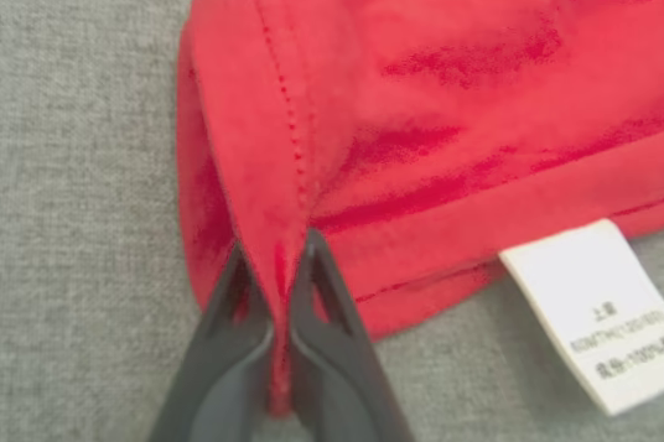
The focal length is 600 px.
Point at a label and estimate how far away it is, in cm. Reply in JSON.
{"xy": [602, 313], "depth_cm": 10.9}
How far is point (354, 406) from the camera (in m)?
0.07
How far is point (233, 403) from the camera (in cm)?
7.1
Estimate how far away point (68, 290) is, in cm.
9.8
